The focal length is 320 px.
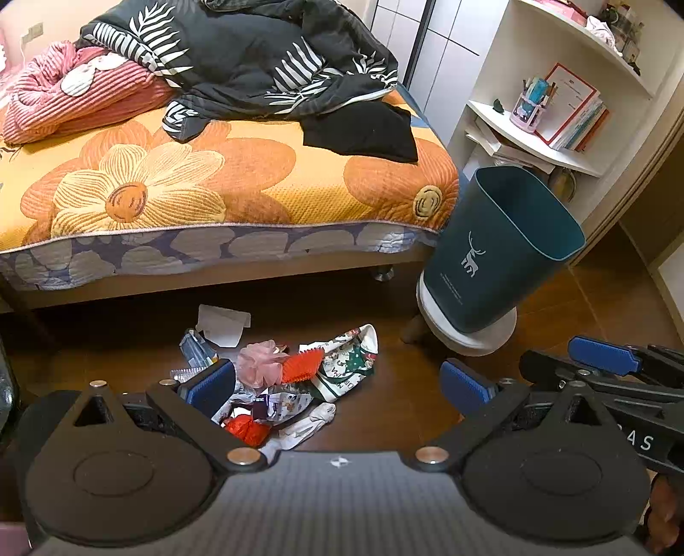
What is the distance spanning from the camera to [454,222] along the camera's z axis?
574mm

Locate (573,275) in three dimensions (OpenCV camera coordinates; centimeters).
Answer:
(102.9, -4.4, 113.3)

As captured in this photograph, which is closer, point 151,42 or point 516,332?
point 151,42

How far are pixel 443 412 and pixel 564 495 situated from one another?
2.563 ft

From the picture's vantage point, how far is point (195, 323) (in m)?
0.743

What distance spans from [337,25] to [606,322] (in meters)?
1.470

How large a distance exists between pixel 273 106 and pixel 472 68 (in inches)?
26.97

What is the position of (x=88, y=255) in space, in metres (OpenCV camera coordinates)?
(-0.444, -0.052, 0.436)

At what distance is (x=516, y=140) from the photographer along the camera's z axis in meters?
0.758

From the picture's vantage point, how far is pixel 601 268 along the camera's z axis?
3.986 ft

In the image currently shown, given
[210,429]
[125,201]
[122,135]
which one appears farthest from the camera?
[122,135]

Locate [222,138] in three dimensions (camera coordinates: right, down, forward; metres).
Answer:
(-0.223, -0.278, 0.534)

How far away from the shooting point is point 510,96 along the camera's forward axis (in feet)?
2.724

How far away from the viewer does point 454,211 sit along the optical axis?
0.580m

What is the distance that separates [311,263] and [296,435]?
36.9 cm

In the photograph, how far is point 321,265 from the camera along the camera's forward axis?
2.197ft

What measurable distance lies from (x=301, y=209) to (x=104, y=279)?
1.345 feet

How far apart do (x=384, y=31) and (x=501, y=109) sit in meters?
0.892

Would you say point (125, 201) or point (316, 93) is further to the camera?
point (316, 93)

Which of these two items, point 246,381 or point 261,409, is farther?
point 246,381

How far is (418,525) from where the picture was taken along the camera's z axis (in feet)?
0.131

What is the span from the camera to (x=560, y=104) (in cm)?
73.1

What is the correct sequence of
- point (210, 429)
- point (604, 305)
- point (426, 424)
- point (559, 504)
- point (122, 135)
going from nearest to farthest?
point (559, 504) < point (210, 429) < point (122, 135) < point (426, 424) < point (604, 305)
